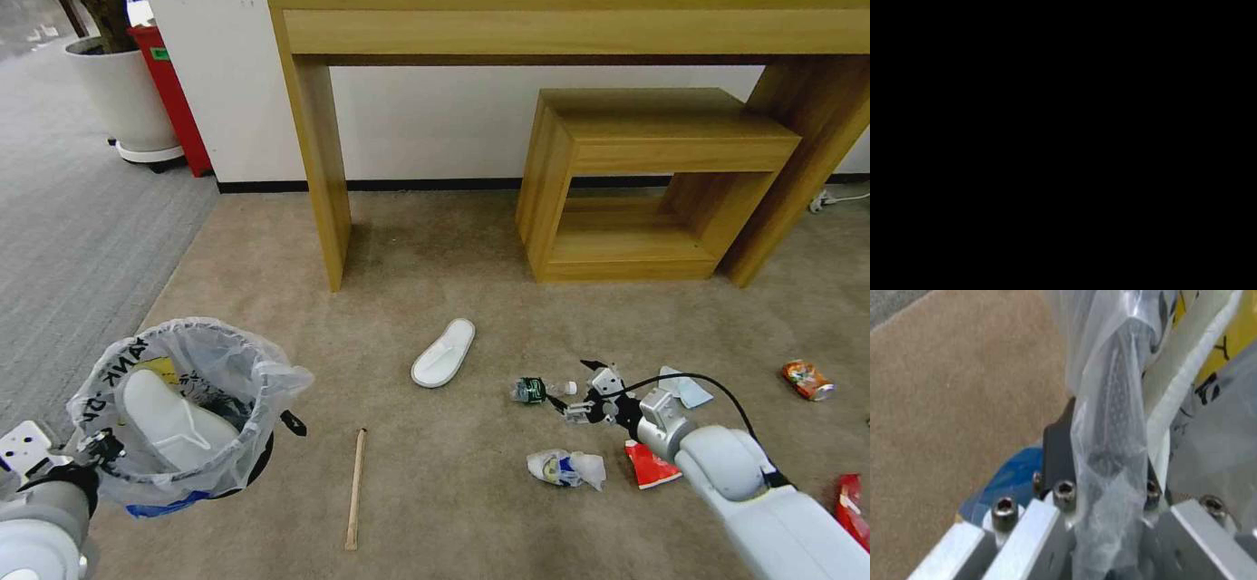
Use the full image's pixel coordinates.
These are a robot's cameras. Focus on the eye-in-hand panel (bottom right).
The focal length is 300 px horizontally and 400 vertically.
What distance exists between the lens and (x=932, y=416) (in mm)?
502

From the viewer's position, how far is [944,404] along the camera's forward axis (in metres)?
0.515

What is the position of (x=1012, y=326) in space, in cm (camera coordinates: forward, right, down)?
(61.3, -10.3, -16.6)

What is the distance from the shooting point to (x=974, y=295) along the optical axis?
2.010 feet

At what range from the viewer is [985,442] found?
0.514m

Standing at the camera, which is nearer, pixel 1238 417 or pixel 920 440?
pixel 1238 417

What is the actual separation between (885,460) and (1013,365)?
0.252 meters

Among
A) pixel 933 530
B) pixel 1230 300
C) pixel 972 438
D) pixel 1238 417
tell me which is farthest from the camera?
pixel 972 438

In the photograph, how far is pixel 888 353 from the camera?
51.6cm

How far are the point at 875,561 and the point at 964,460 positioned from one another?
0.160m

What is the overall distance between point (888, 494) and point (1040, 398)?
0.911 ft

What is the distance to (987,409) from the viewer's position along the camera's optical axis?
0.535 metres

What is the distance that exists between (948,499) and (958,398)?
13.7 centimetres

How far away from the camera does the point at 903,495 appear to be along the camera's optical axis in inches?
17.70

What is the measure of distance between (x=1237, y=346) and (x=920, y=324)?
53.8 centimetres

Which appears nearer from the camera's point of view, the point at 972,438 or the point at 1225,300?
the point at 1225,300

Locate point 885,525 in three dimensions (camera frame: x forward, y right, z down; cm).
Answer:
(42.9, -25.4, 9.7)

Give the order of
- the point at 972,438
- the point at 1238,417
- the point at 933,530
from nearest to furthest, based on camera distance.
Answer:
1. the point at 1238,417
2. the point at 933,530
3. the point at 972,438

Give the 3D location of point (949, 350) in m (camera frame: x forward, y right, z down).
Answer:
(0.554, -0.211, -0.117)

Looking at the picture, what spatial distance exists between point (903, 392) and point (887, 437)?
6.6 cm

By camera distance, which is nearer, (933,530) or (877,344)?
(933,530)

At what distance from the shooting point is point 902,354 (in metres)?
0.524

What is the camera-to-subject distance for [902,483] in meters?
0.454
